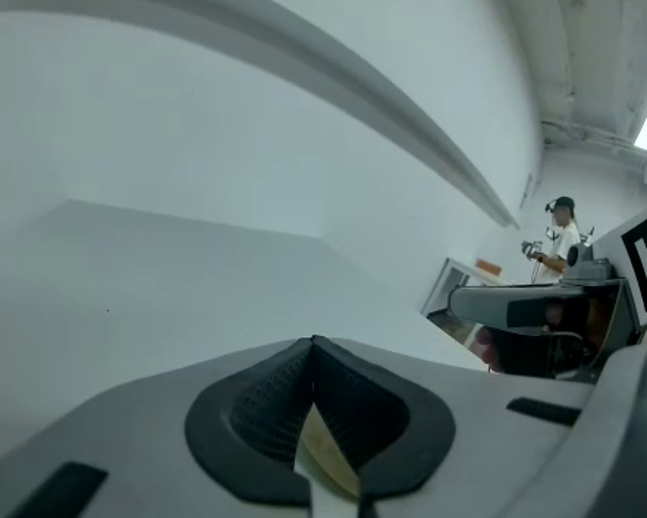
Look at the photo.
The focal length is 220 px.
depth of pixel (x=264, y=305) (inches):
17.4
depth of pixel (x=465, y=338) (inches):
96.0
camera range to pixel (x=373, y=184) (inches):
44.0
3D dist pixel (x=465, y=338) to pixel (x=360, y=169) (inches):
99.2
